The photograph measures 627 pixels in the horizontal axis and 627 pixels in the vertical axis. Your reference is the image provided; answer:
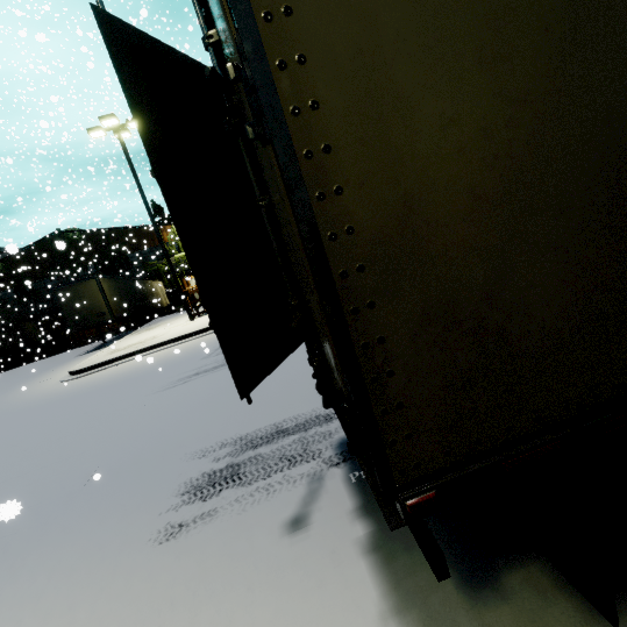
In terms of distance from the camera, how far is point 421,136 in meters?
1.13

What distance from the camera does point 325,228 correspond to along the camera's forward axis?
113 cm

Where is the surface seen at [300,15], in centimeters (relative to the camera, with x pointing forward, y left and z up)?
(104, 3, 81)

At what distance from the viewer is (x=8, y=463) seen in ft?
23.3

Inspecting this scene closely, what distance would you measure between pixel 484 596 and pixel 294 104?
8.58 feet

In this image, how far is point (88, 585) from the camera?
10.4 feet

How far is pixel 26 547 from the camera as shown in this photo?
161 inches

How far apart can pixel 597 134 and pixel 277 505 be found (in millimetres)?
3457

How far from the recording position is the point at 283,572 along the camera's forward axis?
264 cm

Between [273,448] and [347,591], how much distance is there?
2.22 meters

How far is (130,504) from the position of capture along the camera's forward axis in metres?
4.24

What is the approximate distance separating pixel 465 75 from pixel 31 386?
20.0m

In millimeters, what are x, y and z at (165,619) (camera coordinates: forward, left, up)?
(2593, 1033, -2158)

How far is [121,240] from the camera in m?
36.5

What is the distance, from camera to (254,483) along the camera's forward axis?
3878 mm

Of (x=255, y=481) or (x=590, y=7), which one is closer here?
(x=590, y=7)

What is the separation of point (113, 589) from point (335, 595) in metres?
1.95

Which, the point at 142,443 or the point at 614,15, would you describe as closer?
the point at 614,15

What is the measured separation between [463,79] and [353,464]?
334 centimetres

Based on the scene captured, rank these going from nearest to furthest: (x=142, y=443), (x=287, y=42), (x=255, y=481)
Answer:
(x=287, y=42), (x=255, y=481), (x=142, y=443)

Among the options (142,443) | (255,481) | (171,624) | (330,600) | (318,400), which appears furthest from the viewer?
(142,443)

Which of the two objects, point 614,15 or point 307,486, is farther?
point 307,486

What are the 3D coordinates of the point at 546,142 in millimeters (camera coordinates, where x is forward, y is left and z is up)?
(1178, -745, 543)
